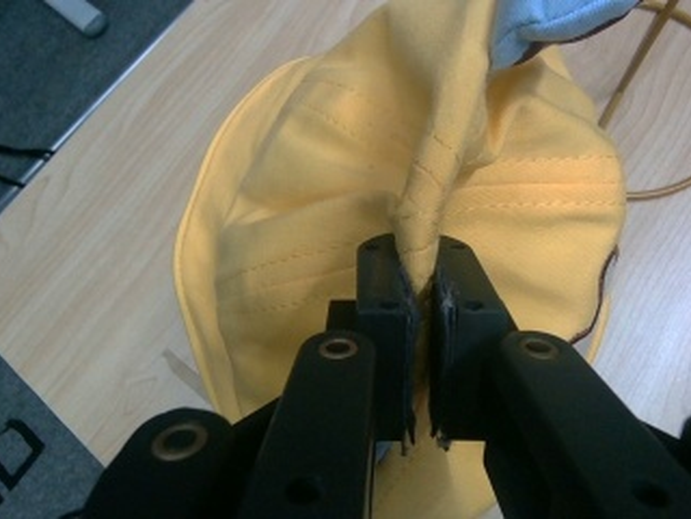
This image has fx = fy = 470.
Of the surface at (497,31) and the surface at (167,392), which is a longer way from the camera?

the surface at (167,392)

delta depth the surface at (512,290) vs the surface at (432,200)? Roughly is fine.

0.03m

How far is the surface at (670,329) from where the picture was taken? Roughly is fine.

0.27m

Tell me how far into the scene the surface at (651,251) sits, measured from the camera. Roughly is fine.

0.29m

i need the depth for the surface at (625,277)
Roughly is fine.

0.29m

